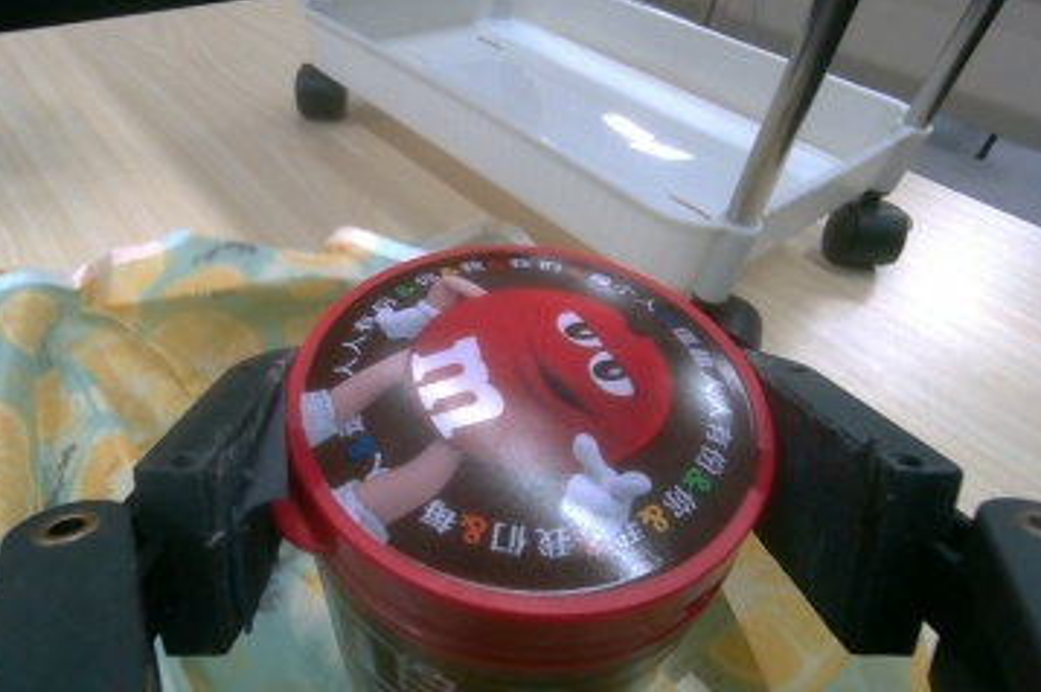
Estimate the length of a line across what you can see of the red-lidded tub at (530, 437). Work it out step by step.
True span ≈ 5.8 cm
Edge pixels: (292, 469), (772, 469)
Apparent span = 772 − 292 = 480 px
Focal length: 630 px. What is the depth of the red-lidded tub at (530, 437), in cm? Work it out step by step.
Depth = focal length × true span ÷ apparent span = 630 × 5.8 ÷ 480 = 7.6 cm
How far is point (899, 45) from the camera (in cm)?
147.5
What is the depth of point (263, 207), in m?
0.357
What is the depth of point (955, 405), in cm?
28.7
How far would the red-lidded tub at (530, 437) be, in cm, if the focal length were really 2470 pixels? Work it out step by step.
Depth = focal length × true span ÷ apparent span = 2470 × 5.8 ÷ 480 = 29.8 cm
